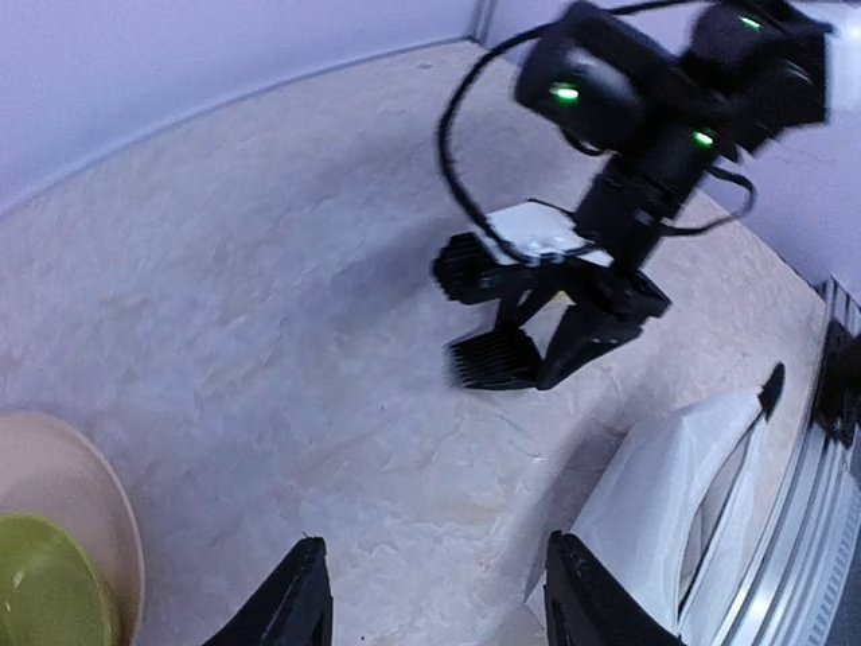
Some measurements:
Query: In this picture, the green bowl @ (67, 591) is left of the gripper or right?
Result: Left, I think.
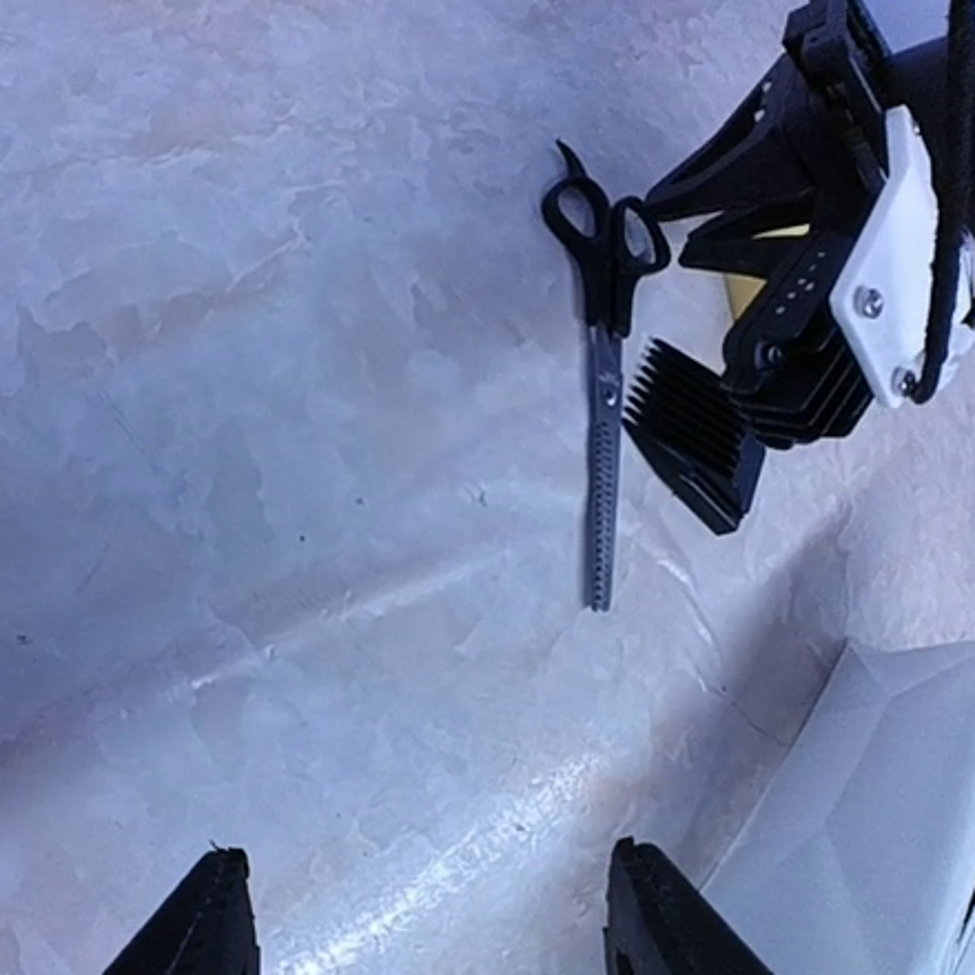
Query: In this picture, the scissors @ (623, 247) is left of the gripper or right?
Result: Right, I think.
